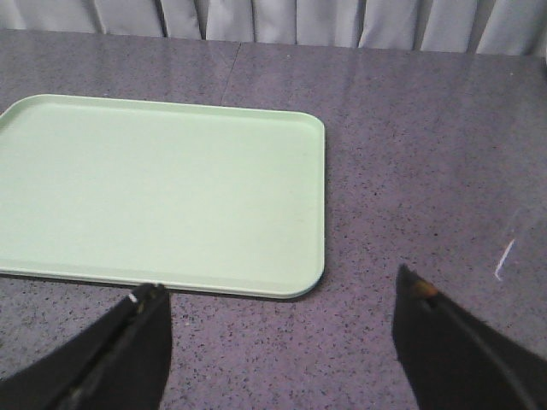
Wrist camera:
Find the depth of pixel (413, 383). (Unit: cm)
10.4 centimeters
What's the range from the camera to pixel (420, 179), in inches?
17.2 inches
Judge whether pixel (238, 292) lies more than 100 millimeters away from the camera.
yes
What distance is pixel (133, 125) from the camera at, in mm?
498 millimeters
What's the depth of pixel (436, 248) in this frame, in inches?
14.5 inches
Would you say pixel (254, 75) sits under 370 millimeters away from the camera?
no
